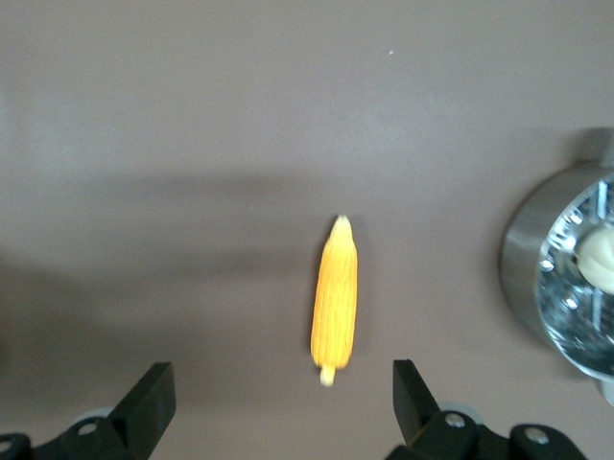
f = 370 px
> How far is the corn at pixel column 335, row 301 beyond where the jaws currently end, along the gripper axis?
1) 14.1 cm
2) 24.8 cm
2
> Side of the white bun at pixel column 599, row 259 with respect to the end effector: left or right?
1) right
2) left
1
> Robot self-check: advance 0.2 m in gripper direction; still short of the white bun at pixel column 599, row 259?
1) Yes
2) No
1
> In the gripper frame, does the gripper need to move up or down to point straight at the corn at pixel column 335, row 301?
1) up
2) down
2
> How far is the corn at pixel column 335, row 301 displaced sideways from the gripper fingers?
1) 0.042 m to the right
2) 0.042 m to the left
1
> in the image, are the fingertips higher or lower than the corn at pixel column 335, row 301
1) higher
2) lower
2
